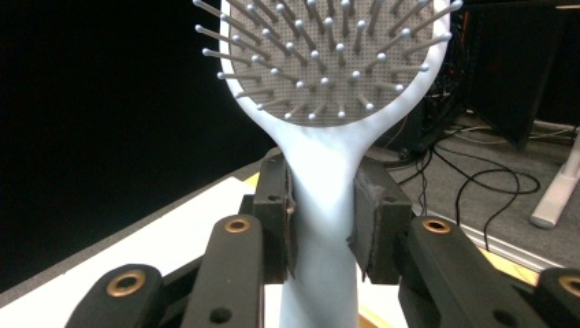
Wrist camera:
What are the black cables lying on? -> They are lying on a grey floor.
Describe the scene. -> A dark two-fingered gripper holds a pale hairbrush upright by its handle, with the bristles facing the camera. Behind it is a light surface with yellow strips. The left background is very dark, and black cables lie on a grey floor to the right.
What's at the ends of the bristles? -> Small rounded pale tips
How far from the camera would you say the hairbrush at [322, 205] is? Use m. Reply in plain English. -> It's 0.089 m away.
